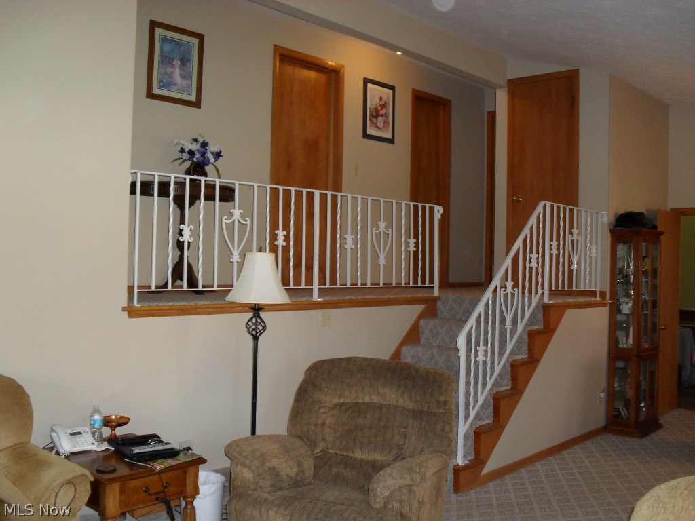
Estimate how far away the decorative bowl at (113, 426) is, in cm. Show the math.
Edges: (103, 420), (130, 420)
True size ≈ 13.9 cm
Size in pixels = 130 − 103 = 27 px
Focal length ≈ 700 px
Depth = focal length × true size / size in pixels = 700 × 13.9 / 27 = 360.4 cm
